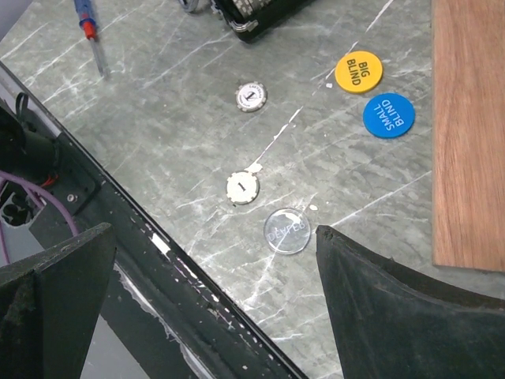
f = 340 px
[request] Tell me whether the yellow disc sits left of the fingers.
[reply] Nope.
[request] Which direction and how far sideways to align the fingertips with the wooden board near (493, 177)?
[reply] 251 millimeters right.
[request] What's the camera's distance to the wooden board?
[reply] 312 millimeters.
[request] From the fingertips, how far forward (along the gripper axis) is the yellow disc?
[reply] 264 millimeters.
